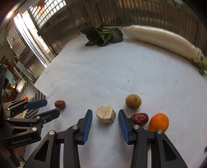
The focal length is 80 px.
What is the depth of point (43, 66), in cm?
143.2
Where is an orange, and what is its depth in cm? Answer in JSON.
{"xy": [159, 122], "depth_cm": 8.2}
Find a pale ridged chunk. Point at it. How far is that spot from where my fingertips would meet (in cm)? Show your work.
Where the fingertips would meet: at (104, 113), depth ≈ 12.9 cm
Pale ridged chunk: at (105, 114), depth ≈ 11.3 cm
Ahead = object depth - fingertip depth = 11.3 - 12.9 = -1.6 cm
Right of the fingertips ≈ 0.1 cm
Down from the fingertips ≈ -0.3 cm
Straight-line distance = sqrt(ahead^2 + right^2 + down^2) = sqrt((-1.6)^2 + 0.1^2 + (-0.3)^2) = 1.6 cm
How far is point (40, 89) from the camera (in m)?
0.226
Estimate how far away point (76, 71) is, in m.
0.212
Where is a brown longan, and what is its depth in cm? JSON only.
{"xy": [133, 103], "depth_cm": 11.3}
